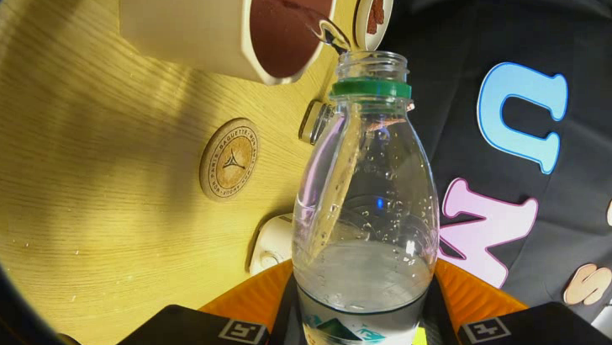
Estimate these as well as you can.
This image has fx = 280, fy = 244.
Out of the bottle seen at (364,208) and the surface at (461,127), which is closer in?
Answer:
The bottle seen at (364,208)
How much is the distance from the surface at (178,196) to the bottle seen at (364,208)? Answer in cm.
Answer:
20.6 cm
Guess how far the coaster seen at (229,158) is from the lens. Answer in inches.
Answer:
11.5 in
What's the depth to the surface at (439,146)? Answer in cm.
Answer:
62.6 cm
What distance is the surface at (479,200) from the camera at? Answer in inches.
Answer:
23.4 in
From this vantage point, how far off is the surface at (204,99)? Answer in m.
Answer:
0.230 m
